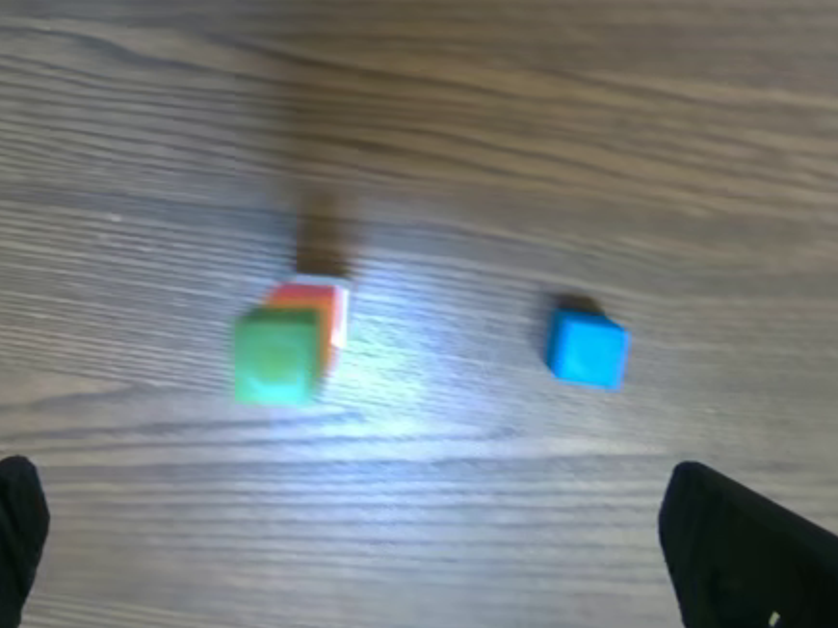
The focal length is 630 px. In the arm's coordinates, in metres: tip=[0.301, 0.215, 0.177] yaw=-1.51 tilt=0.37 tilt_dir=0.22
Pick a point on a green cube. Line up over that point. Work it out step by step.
Green cube: at (276, 355)
Going straight down, the gripper lands at: (387, 312)
Offset right in the image ~ -0.031 m
Offset up in the image ~ 0.002 m
Image right, in the arm's axes = (cos(yaw), sin(yaw)) = (cos(-1.51), sin(-1.51)) = (0.061, -0.998)
Image up, in the arm's axes = (-sin(yaw), cos(yaw)) = (0.998, 0.061)
Move = offset right * image right + offset up * image up = -0.031 * (0.061, -0.998) + 0.002 * (0.998, 0.061) = (0.000, 0.031) m
New position = tip + move = (0.301, 0.215) + (0.000, 0.031) = (0.301, 0.246) m
Length of the move = sqrt(0.000**2 + 0.031**2) = 0.031 m
Lined up already (within 0.02 m)? 0.031 >= 0.02, so no
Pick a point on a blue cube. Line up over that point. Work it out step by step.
Blue cube: at (584, 347)
Going straight down, the gripper lands at: (387, 312)
Offset right in the image ~ 0.083 m
Offset up in the image ~ -0.008 m
Image right, in the arm's axes = (cos(yaw), sin(yaw)) = (cos(-1.51), sin(-1.51)) = (0.061, -0.998)
Image up, in the arm's axes = (-sin(yaw), cos(yaw)) = (0.998, 0.061)
Move = offset right * image right + offset up * image up = 0.083 * (0.061, -0.998) + (-0.008) * (0.998, 0.061) = (-0.003, -0.083) m
New position = tip + move = (0.301, 0.215) + (-0.003, -0.083) = (0.298, 0.132) m
Length of the move = sqrt((-0.003)**2 + (-0.083)**2) = 0.083 m
Lined up already (within 0.02 m)? 0.083 >= 0.02, so no
